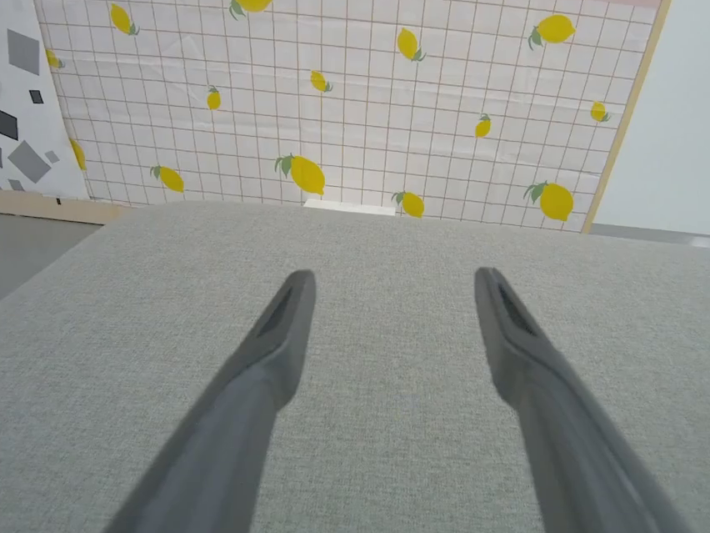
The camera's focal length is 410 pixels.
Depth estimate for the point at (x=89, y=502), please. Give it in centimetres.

The depth is 19.0 cm.

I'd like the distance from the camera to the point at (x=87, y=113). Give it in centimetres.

That's 92.7 cm.

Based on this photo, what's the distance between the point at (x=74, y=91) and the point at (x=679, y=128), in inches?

Just about 56.5 in.

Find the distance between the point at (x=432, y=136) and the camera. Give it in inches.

It's roughly 34.0 in from the lens.

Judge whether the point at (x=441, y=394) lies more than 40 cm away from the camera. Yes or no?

No

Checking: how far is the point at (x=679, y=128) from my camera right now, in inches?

Looks like 37.2 in.

